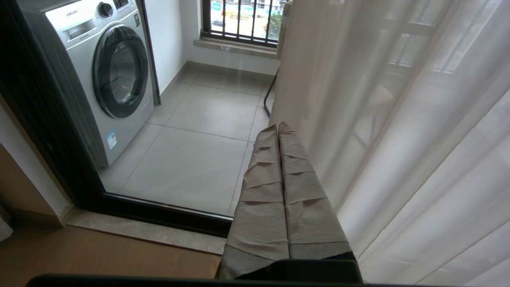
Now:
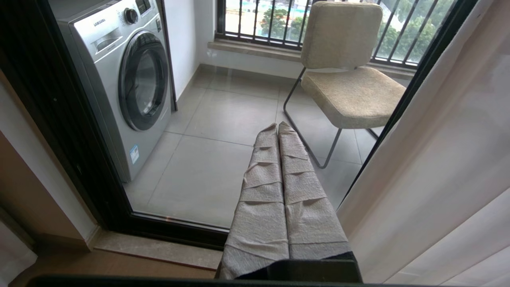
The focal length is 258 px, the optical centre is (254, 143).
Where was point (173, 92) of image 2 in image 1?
[156, 86]
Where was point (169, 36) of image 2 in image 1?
[150, 31]
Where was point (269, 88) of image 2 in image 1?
[253, 85]
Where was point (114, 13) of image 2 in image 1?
[87, 5]
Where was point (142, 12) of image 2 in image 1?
[118, 7]
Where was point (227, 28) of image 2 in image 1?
[213, 27]
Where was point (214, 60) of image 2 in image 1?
[200, 58]
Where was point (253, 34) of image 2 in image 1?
[239, 33]
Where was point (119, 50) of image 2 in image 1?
[93, 40]
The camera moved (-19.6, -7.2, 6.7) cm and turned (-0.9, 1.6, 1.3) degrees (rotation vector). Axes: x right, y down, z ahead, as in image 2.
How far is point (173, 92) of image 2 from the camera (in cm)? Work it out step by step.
Match in image 1: (156, 86)
Lens distortion: small
Corrected for the turn = (156, 86) rotated by (0.9, -1.6, -1.3) degrees = (146, 83)
Disparity in x = 146 - 173 = -27 px
Pixels from centre = 146 - 254 = -108 px
Depth = (focal length × move right - pixels from centre × move ahead) / disparity = (258 × (-19.6) - (-108) × 6.7) / (-27) = (-5056.8 - (-723.6)) / (-27) = -4333.2 / (-27) = 160.5 cm
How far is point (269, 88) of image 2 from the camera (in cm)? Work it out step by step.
Match in image 1: (253, 85)
Lens distortion: small
Corrected for the turn = (253, 85) rotated by (0.9, -1.6, -1.3) degrees = (244, 81)
Disparity in x = 244 - 269 = -25 px
Pixels from centre = 244 - 254 = -10 px
Depth = (focal length × move right - pixels from centre × move ahead) / disparity = (258 × (-19.6) - (-10) × 6.7) / (-25) = (-5056.8 - (-67)) / (-25) = -4989.8 / (-25) = 199.6 cm
